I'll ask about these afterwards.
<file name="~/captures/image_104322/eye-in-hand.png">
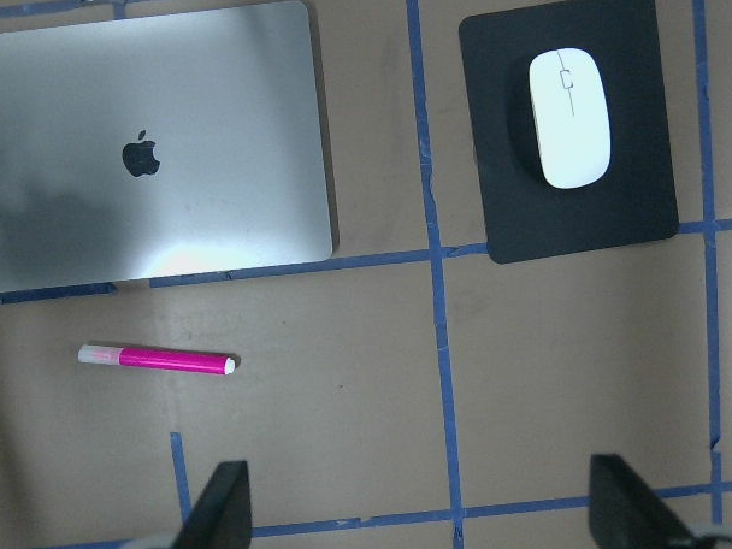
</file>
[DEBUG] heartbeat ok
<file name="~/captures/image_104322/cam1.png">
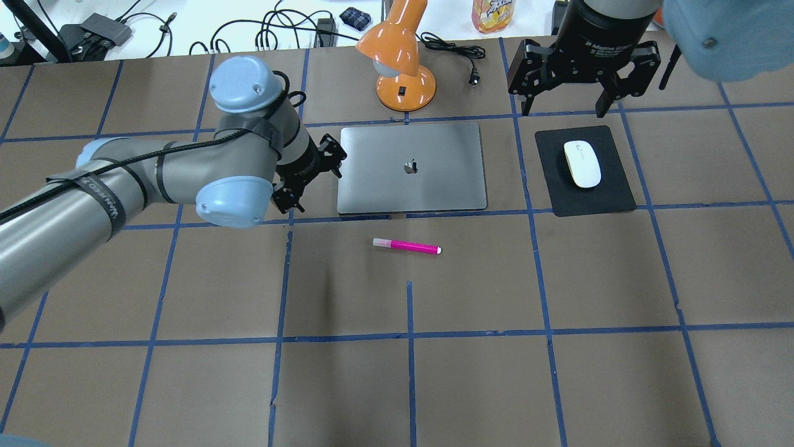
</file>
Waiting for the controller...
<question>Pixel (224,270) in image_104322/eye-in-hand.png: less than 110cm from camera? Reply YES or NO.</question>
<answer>YES.</answer>
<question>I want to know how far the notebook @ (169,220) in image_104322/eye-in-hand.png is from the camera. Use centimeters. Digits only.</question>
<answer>47.6</answer>
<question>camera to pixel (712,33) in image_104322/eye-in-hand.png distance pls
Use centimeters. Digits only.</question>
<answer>45.8</answer>
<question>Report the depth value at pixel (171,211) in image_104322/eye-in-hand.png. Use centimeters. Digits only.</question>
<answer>47.5</answer>
